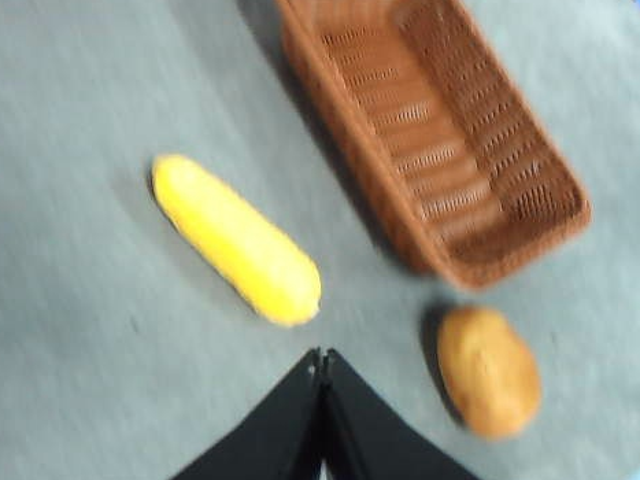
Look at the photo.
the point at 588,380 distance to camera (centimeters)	52.7
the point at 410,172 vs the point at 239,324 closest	point at 239,324
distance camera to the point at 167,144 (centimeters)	42.8
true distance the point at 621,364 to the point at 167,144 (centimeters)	43.2
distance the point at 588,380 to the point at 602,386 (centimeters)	1.6
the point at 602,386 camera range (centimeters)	53.2
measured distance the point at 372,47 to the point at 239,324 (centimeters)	30.9
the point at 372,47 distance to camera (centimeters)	57.5
